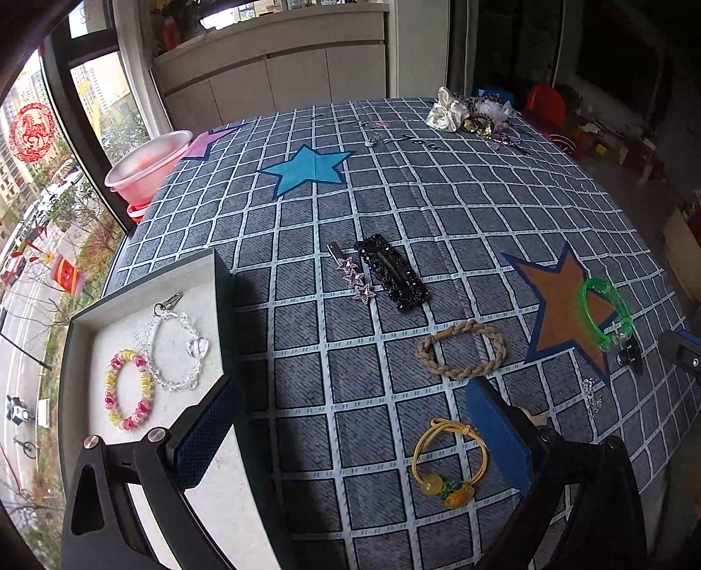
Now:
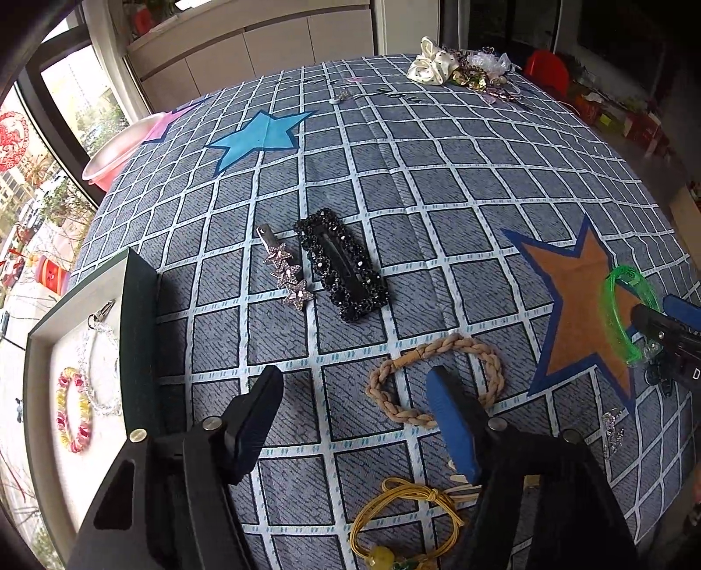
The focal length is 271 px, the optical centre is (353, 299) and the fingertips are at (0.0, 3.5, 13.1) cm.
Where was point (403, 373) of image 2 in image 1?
[440, 346]
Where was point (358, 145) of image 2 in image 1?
[395, 186]
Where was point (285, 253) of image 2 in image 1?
[353, 264]
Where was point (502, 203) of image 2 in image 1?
[502, 235]
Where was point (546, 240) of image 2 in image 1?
[534, 260]
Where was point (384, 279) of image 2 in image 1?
[423, 285]
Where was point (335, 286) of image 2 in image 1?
[392, 288]
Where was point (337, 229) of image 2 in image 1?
[388, 249]
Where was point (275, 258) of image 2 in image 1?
[345, 267]
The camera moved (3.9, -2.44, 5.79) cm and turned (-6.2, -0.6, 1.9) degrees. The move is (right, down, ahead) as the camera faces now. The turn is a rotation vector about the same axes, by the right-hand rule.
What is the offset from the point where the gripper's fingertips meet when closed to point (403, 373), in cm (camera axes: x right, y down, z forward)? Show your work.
Match in image 1: (440, 346)
Lens distortion: small
Corrected for the turn = (440, 346) rotated by (6.2, 0.6, -1.9) degrees = (443, 313)
Disparity in y = 313 - 373 = -60 px
Pixels from centre = 313 - 299 = 14 px
Depth = (focal length * move down - pixels from centre * move ahead) / disparity = (271 * (-2.44) - 14 * 5.79) / (-60) = (-661.24 - 81.06) / (-60) = -742.3 / (-60) = 12.4 cm
Right of the camera ≈ 2.4 cm
Down from the camera ≈ 3.5 cm
From the fingertips = (right, down, depth) - fingertips = (2.4, 3.5, 12.4) - (0.0, 3.5, 13.1) = (2.4, 0.0, -0.7) cm
Between the fingers? maybe
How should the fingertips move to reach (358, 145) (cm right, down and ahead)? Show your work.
Match in image 1: (395, 186)
Lens distortion: too large to triangulate
Estimated depth ≈ 20.4 cm
Right of the camera ≈ 0.4 cm
Down from the camera ≈ -13.1 cm
From the fingertips = (right, down, depth) - fingertips = (0.4, -13.1, 20.4) - (0.0, 3.5, 13.1) = (0.4, -16.6, 7.3) cm
Between the fingers? no
